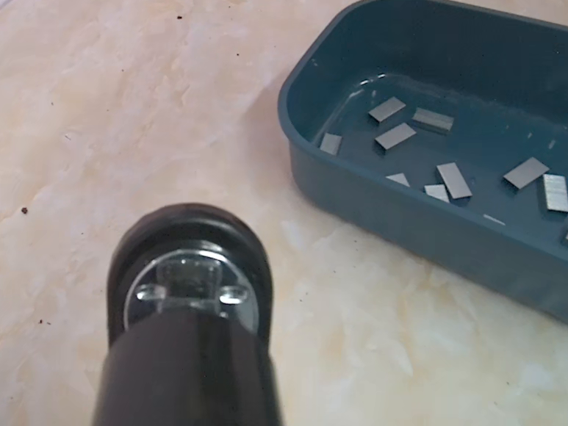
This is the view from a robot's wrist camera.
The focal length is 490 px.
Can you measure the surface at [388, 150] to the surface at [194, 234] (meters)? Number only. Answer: 0.301
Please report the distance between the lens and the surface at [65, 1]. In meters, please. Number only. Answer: 0.506
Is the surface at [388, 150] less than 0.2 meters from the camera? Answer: No.
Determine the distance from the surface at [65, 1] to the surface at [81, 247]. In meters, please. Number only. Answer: 0.314
